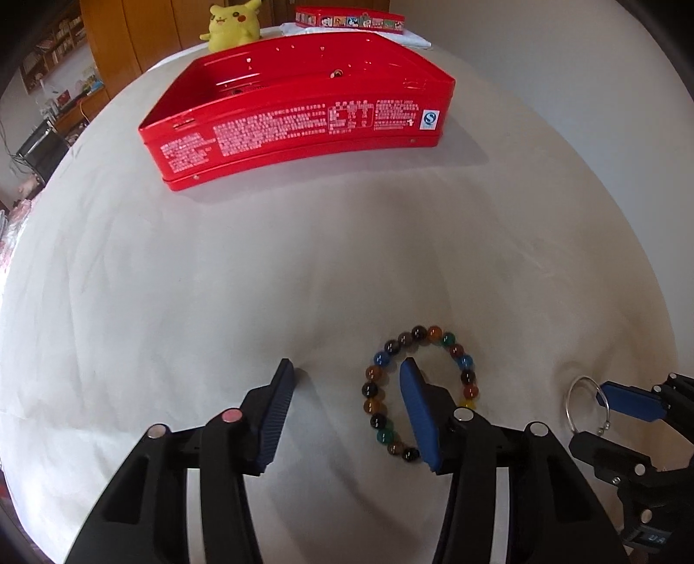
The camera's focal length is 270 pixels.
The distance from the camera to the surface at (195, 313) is 13.6 centimetres.
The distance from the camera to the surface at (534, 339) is 13.5 centimetres.
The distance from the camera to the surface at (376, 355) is 12.7 centimetres.
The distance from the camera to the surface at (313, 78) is 27.1 centimetres.
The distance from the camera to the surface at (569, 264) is 16.1 centimetres.
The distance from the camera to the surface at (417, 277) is 15.0 centimetres.
